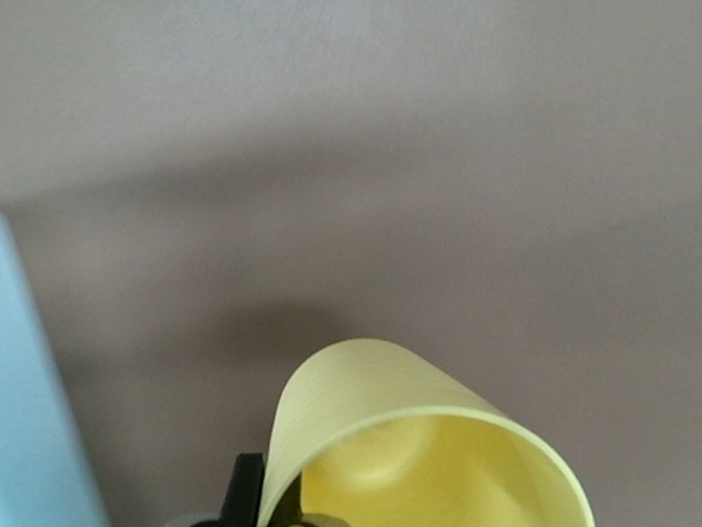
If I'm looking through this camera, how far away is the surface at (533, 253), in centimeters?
About 29.8 cm
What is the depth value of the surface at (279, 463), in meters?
About 0.141 m
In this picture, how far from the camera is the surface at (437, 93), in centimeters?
About 27.0 cm
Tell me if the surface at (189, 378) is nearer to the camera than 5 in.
No
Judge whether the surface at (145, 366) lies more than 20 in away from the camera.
No
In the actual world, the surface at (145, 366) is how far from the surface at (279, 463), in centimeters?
About 17.1 cm
